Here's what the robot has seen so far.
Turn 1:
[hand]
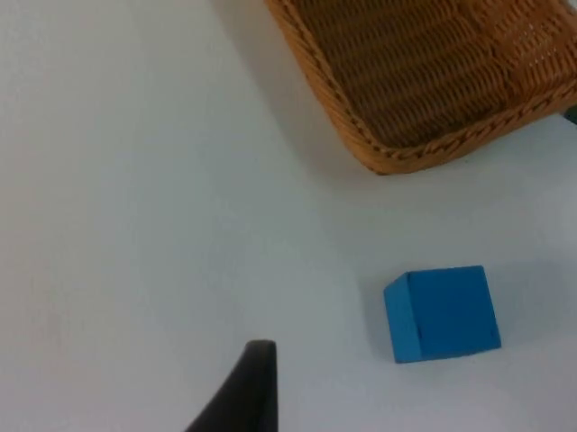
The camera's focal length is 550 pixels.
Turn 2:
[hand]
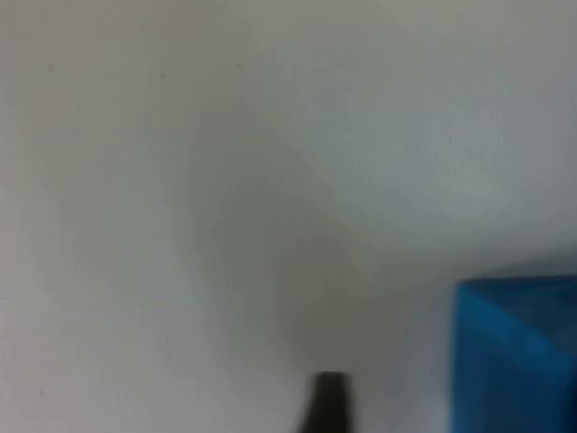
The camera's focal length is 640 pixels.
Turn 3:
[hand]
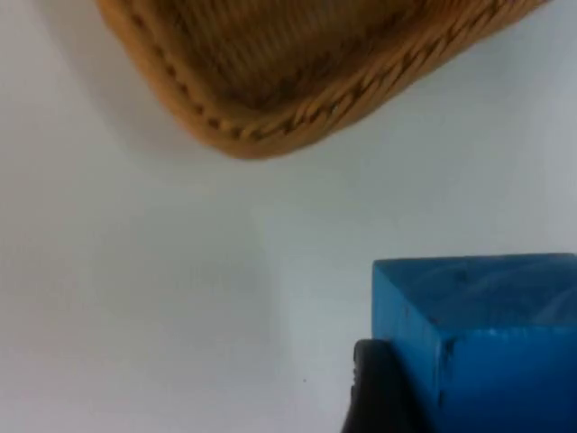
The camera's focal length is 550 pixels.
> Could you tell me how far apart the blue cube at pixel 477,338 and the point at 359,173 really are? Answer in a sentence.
It comes to 19.5 cm.
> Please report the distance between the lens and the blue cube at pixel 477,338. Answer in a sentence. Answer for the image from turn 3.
The blue cube at pixel 477,338 sits about 8.5 cm away.
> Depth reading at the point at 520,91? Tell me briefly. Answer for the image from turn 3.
Roughly 30.0 cm from the viewpoint.
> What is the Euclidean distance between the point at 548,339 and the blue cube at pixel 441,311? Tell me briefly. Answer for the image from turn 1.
10.2 cm
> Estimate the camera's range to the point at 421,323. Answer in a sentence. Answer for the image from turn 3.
That's 9.4 cm.
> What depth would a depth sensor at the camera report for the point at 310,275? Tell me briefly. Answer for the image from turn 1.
Looks like 36.8 cm.
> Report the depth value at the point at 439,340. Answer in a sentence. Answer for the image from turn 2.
The depth is 13.3 cm.
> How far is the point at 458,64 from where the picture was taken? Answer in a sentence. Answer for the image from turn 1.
That's 42.8 cm.
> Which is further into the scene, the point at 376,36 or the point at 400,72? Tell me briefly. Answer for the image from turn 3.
the point at 376,36
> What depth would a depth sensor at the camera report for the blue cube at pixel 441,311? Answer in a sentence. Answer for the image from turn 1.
It's roughly 32.1 cm from the lens.
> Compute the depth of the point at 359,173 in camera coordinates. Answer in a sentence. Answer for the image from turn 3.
It's about 27.5 cm away.
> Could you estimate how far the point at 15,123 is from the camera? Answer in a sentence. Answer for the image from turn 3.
The depth is 24.0 cm.
